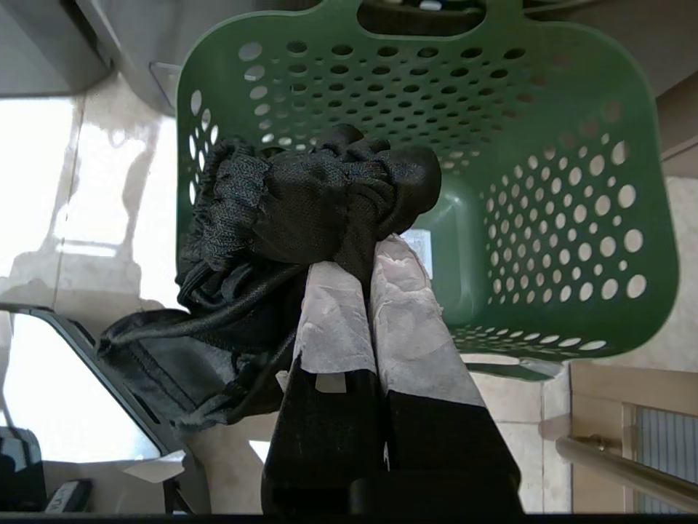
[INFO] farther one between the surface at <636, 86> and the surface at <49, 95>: The surface at <49, 95>
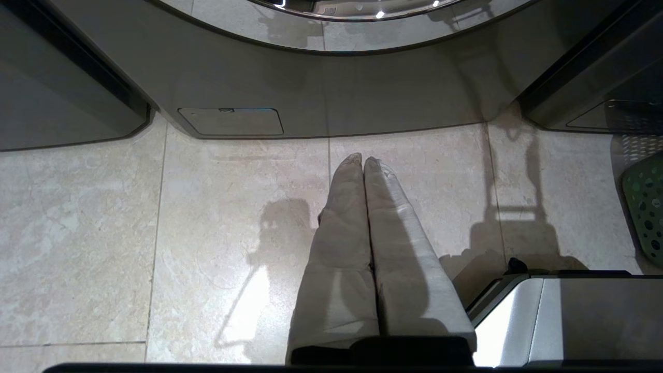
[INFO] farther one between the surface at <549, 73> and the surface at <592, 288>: The surface at <549, 73>
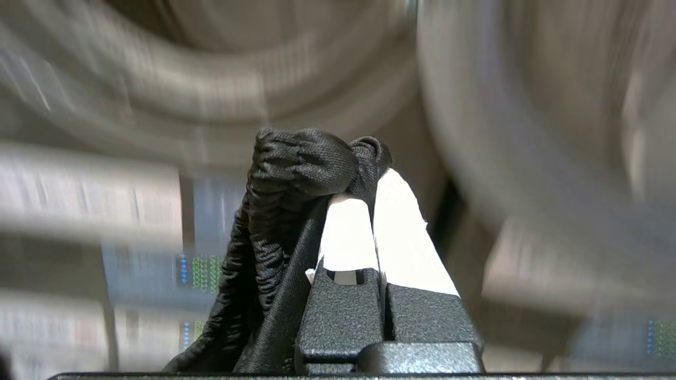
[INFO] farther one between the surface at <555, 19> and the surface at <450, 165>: The surface at <450, 165>
